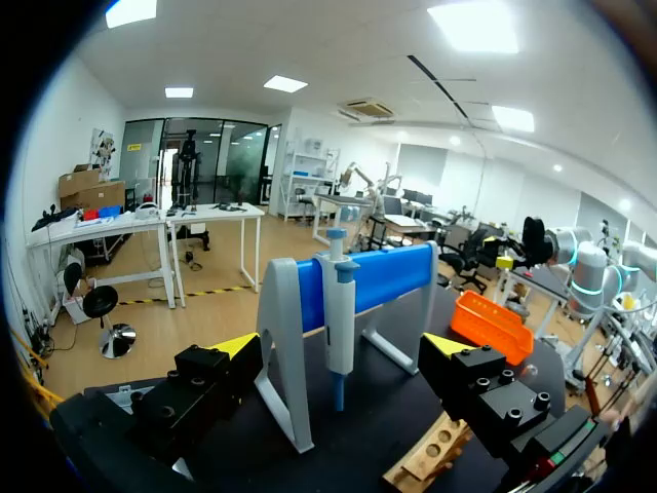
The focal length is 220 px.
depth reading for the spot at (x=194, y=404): 0.06 meters
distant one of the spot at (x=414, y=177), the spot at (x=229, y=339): the spot at (x=414, y=177)
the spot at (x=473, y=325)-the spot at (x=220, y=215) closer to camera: the spot at (x=473, y=325)
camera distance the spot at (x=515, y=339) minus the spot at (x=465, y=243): -1.82 meters
